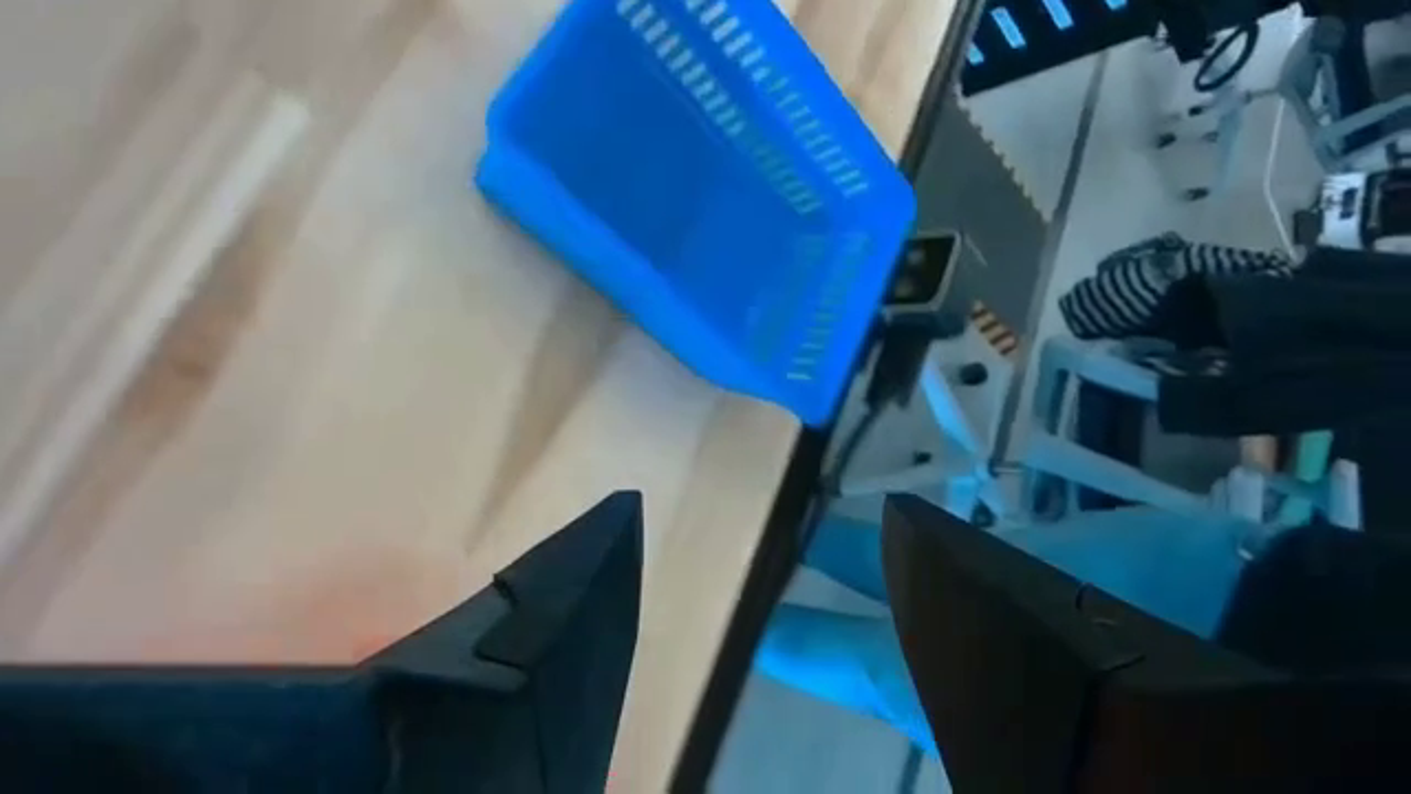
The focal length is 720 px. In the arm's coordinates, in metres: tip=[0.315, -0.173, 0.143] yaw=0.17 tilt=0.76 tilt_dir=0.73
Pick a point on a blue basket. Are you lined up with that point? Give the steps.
Blue basket: pixel (688, 164)
Going straight down, the gripper lands at: (431, 473)
Error right in the image ≈ 0.099 m
Error up in the image ≈ 0.124 m
Image right, in the arm's axes = (cos(yaw), sin(yaw)) = (cos(0.17), sin(0.17)) = (0.986, 0.169)
Image up, in the arm's axes = (-sin(yaw), cos(yaw)) = (-0.169, 0.986)
Move = error right × image right + error up × image up = 0.099 × (0.986, 0.169) + 0.124 × (-0.169, 0.986) = (0.077, 0.139) m
New position = tip + move = (0.315, -0.173) + (0.077, 0.139) = (0.392, -0.034) m
Distance to move = √(0.077² + 0.139²) = 0.159 m
Lined up (within 0.02 m)? 0.159 ≥ 0.02, so no
